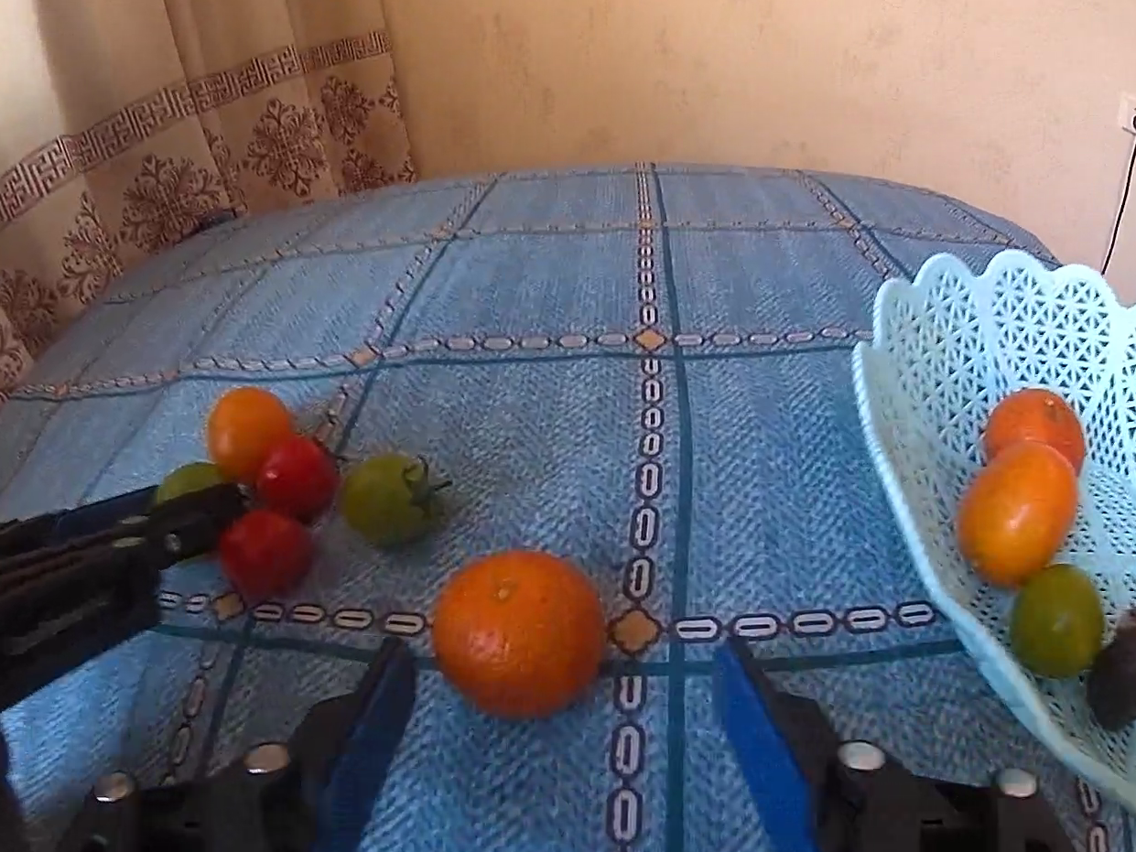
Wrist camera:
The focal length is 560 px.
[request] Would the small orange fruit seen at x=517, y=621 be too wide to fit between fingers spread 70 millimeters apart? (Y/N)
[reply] N
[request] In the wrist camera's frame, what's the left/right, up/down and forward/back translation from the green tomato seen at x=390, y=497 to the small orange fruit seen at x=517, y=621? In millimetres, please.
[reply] 39 millimeters right / 27 millimeters down / 38 millimeters back
